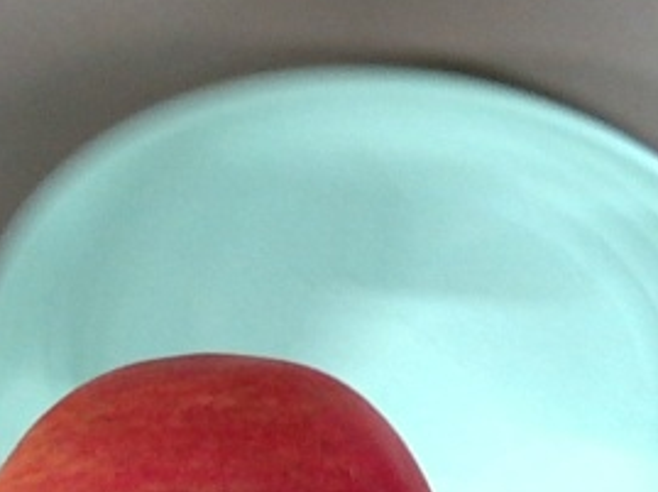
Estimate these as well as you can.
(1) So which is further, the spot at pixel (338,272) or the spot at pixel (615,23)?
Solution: the spot at pixel (338,272)
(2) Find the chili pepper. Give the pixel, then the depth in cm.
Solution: The camera can't see the chili pepper from here.
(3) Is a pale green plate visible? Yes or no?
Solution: yes
